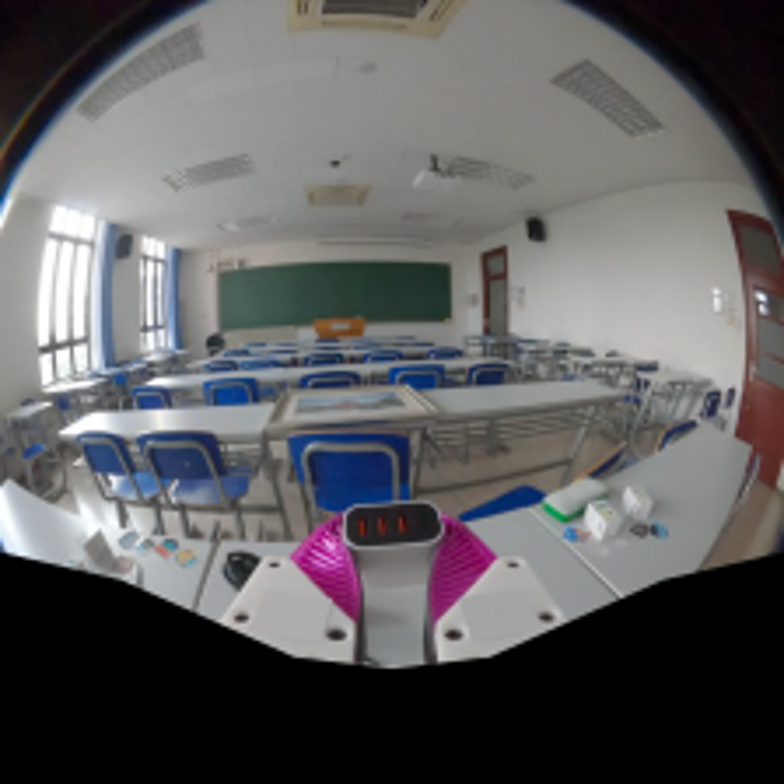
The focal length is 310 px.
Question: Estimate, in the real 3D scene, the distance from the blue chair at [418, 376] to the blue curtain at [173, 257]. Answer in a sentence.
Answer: The blue chair at [418, 376] and the blue curtain at [173, 257] sit about 646.4 cm from each other.

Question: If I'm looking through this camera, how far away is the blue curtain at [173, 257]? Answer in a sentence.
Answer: Relative to the camera, the blue curtain at [173, 257] sits at a depth of 492.3 cm.

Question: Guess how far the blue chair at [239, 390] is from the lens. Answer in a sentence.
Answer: Looking through the camera, the blue chair at [239, 390] is about 179.7 cm away.

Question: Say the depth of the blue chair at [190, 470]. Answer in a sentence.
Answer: The estimated depth of the blue chair at [190, 470] from the camera is 92.3 cm.

